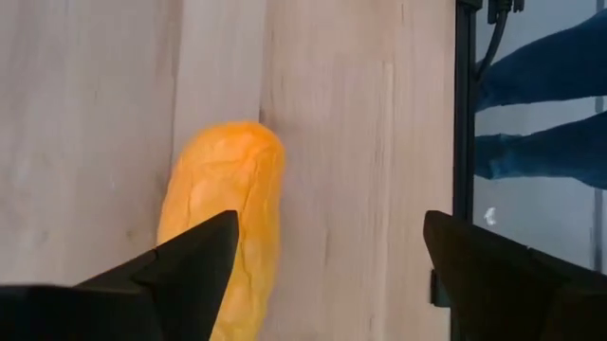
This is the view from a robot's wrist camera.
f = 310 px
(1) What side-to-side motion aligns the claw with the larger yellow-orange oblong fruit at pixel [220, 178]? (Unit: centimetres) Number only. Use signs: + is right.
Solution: -4.7
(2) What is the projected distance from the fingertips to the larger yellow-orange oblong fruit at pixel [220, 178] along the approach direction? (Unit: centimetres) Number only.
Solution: 2.5
